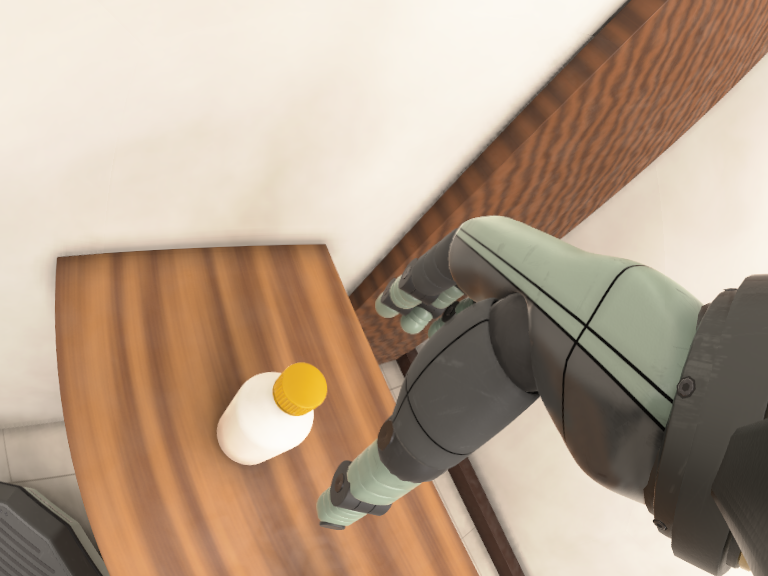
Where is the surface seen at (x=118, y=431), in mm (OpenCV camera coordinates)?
(-259, 140, 263)

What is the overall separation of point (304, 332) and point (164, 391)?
0.20 m

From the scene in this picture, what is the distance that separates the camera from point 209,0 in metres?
0.18

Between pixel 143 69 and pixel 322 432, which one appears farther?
pixel 322 432

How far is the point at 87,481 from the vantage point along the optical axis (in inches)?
8.54

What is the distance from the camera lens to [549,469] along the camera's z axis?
1.09 m

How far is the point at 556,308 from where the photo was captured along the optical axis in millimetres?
76

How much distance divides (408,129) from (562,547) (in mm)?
1513

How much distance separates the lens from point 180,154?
295mm

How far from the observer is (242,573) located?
0.25 m

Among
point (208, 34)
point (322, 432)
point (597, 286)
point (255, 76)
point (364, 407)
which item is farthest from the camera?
point (364, 407)

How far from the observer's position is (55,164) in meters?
0.22

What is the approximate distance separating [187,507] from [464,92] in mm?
545

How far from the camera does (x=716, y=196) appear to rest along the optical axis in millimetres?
645

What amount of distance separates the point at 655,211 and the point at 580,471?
878 mm

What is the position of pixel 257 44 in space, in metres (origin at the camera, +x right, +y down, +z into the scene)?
(-0.104, -0.201, 0.235)

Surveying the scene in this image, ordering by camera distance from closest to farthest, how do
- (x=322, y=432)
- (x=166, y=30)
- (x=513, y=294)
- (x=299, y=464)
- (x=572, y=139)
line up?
1. (x=513, y=294)
2. (x=166, y=30)
3. (x=299, y=464)
4. (x=322, y=432)
5. (x=572, y=139)

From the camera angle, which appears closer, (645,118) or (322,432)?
(322,432)

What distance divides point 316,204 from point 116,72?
308 mm

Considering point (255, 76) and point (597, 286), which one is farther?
point (255, 76)

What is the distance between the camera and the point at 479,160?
0.51m

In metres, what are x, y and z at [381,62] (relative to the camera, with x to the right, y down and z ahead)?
(-0.002, -0.221, 0.304)

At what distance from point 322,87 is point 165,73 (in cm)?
14.9
